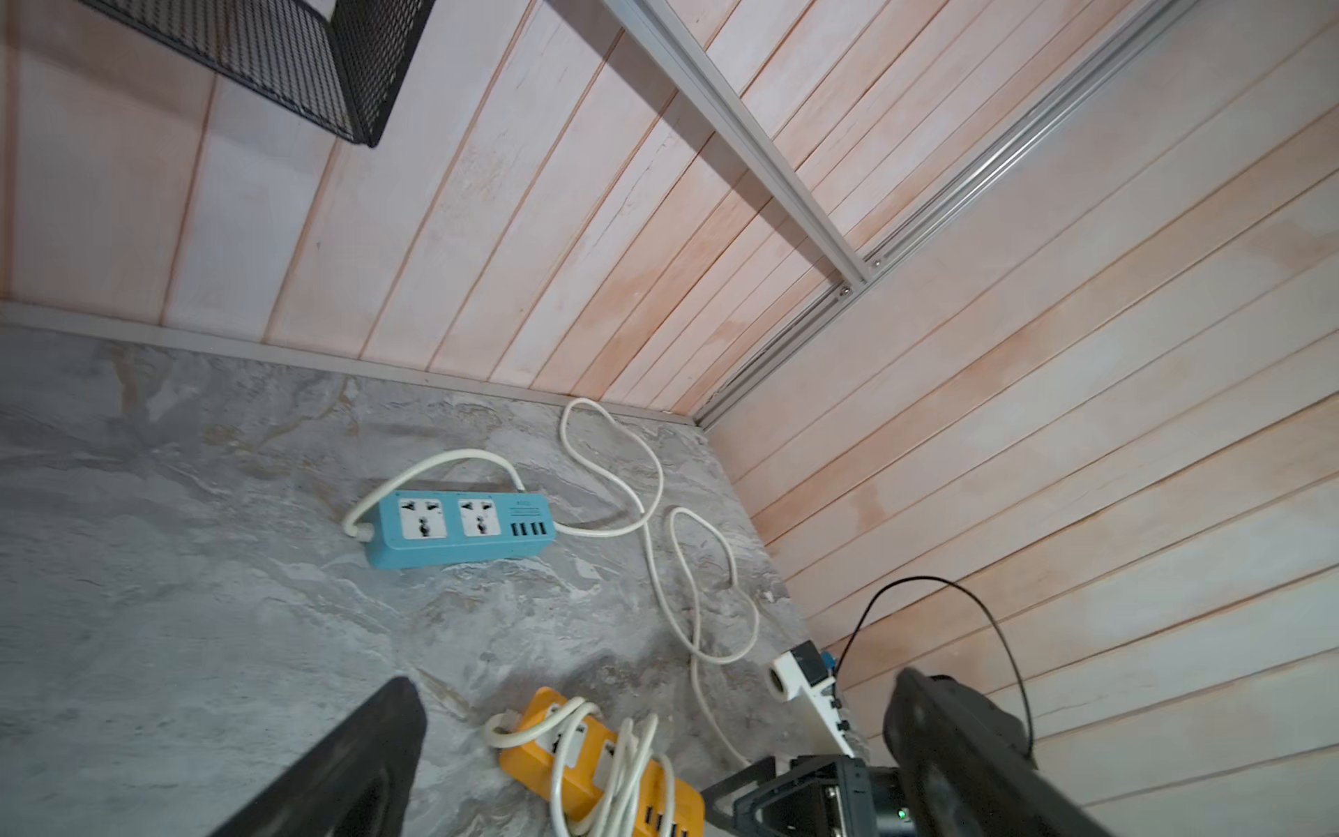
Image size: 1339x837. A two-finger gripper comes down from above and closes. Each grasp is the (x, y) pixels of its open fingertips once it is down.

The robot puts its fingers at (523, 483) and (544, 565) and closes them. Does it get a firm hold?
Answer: No

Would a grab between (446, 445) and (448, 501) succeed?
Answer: Yes

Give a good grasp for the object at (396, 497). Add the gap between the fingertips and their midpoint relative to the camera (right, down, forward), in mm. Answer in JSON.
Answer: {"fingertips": [[444, 478], [461, 573]], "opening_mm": 87, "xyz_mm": [-180, 78, 412]}

